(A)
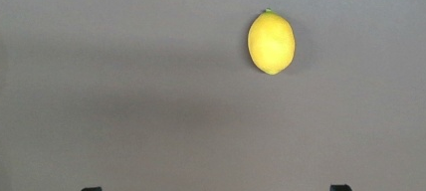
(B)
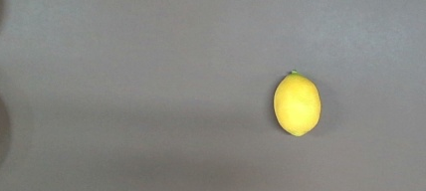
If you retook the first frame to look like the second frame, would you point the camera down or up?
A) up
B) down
A)
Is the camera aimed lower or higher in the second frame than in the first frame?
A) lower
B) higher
B)
